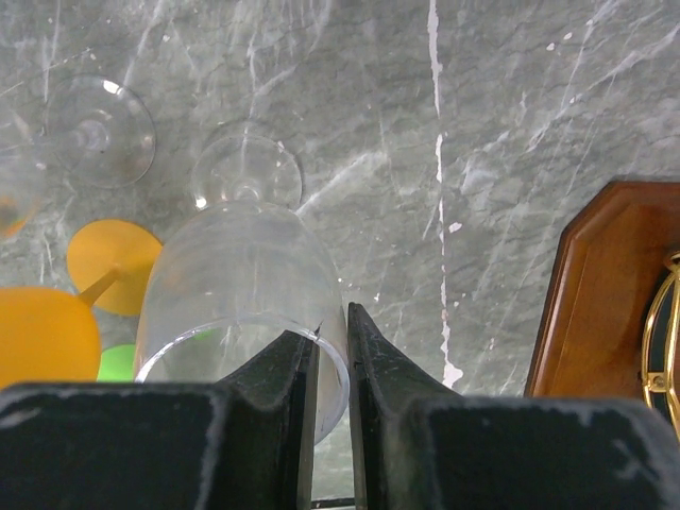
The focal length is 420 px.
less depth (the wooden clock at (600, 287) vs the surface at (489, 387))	wooden clock at (600, 287)
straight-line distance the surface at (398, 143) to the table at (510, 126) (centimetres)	7.1
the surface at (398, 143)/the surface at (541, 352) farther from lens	surface at (541, 352)
